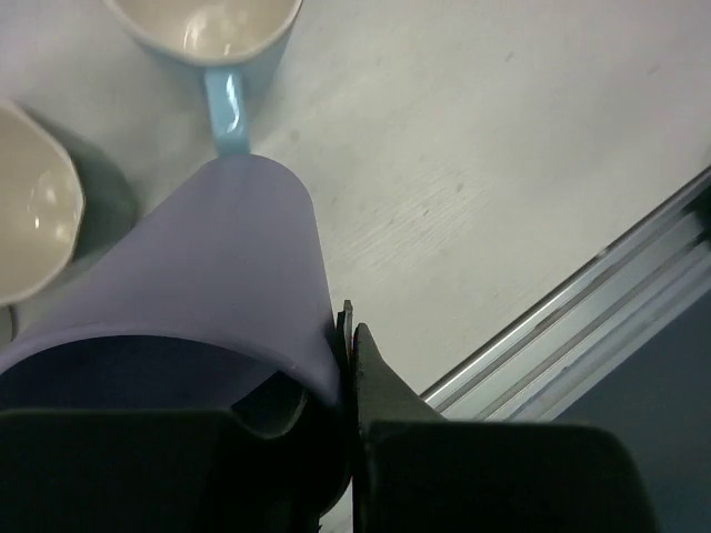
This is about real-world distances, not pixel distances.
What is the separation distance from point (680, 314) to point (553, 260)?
0.145 m

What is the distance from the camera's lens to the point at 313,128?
30.1 centimetres

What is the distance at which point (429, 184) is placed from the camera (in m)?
0.326

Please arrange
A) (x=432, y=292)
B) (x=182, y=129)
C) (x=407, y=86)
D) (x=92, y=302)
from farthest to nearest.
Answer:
1. (x=432, y=292)
2. (x=407, y=86)
3. (x=182, y=129)
4. (x=92, y=302)

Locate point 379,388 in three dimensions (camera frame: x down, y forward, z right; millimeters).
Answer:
(24, 86, 3)

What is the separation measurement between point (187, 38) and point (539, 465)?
31.8cm

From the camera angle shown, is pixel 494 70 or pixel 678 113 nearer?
pixel 494 70

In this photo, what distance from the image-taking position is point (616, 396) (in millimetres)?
385

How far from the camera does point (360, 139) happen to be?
1.015ft

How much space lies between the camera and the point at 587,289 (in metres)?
0.365

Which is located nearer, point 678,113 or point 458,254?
point 458,254

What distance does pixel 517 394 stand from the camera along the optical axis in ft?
1.181

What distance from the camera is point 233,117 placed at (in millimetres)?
196

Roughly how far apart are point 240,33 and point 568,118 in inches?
10.08

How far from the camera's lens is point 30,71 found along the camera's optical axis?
25.8 cm

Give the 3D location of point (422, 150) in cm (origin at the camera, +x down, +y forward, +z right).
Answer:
(-8.9, 32.1, 4.5)

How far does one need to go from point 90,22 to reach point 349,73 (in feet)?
0.534

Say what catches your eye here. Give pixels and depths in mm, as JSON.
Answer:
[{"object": "white cup", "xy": [33, 212], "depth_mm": 268}, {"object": "lavender cup", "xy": [212, 268], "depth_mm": 105}]
